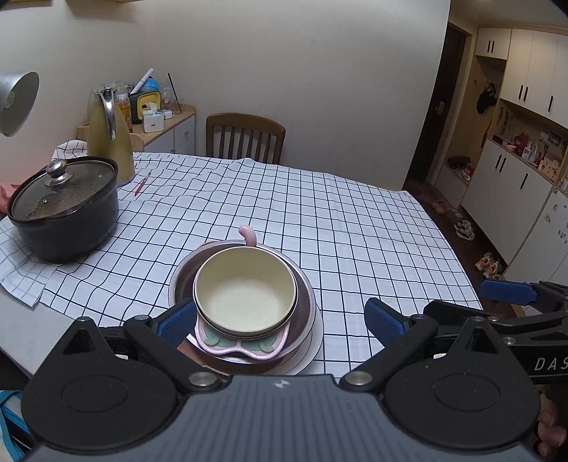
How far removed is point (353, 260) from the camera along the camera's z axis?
54.1 cm

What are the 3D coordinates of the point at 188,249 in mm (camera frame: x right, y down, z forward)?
(-180, 25, 495)

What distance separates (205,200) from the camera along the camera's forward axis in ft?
2.09

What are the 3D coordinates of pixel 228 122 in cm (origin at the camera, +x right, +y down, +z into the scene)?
(-28.2, -61.4, 132.1)

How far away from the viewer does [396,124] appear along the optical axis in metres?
1.31

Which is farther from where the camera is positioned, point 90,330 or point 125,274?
point 125,274

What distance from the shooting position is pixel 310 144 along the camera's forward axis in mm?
1425

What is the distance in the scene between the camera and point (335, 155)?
57.40 inches

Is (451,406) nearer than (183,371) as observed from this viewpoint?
Yes

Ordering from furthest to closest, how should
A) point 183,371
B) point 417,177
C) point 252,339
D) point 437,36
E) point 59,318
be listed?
1. point 417,177
2. point 437,36
3. point 59,318
4. point 252,339
5. point 183,371

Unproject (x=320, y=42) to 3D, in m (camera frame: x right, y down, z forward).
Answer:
(0.197, -0.984, 1.076)

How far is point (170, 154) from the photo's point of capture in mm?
833

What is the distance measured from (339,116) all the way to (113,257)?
4.231 feet

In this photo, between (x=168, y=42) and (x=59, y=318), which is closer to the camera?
(x=59, y=318)

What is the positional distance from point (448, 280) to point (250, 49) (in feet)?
4.38

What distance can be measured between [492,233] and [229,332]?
256.0 centimetres

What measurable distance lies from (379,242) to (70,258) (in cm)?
67.6

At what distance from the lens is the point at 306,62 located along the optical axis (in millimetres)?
1148

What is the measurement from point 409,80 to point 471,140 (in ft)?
7.16

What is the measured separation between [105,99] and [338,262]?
0.68 m

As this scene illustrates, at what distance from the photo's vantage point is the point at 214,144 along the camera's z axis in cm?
142.9

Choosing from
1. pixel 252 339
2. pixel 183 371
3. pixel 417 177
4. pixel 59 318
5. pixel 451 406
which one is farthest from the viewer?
pixel 417 177

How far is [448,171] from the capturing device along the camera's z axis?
2.67 m
